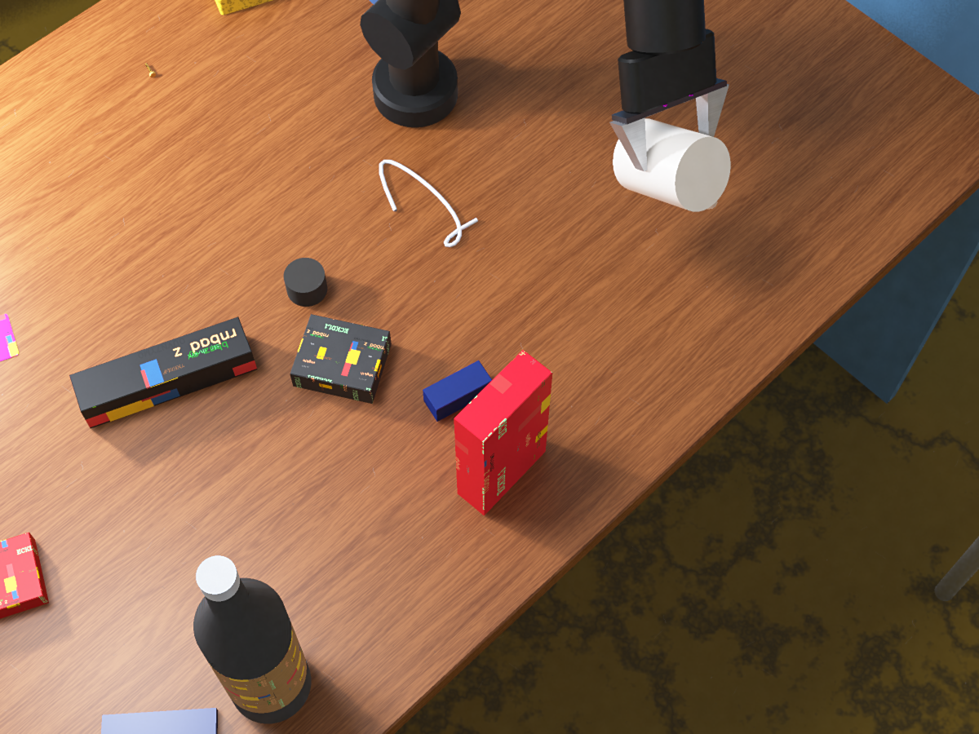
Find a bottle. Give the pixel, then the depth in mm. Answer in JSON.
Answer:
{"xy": [250, 643], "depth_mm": 1122}

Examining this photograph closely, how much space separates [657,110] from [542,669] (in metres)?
0.964

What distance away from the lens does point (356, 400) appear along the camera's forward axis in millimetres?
1454

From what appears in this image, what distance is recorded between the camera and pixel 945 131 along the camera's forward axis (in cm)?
161.8

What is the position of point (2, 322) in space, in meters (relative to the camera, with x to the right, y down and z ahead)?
(-0.516, -0.047, 1.496)

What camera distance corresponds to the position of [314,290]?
1484mm

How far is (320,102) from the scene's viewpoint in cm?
163.5

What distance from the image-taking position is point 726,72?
165.7 centimetres

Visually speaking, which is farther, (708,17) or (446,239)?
(708,17)

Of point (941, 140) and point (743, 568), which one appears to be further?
point (743, 568)

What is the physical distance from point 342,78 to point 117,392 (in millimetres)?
478

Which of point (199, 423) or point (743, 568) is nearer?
point (199, 423)

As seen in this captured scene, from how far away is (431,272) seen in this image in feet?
5.012

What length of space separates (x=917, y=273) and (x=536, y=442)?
81.4 cm

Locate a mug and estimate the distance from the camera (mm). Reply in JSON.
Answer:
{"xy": [677, 167], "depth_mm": 1336}

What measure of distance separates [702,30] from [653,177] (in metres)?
0.145

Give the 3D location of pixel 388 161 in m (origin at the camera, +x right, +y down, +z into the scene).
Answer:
(-0.114, -0.231, 1.591)

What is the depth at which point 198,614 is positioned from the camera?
113.9cm

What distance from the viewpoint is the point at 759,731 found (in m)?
1.983
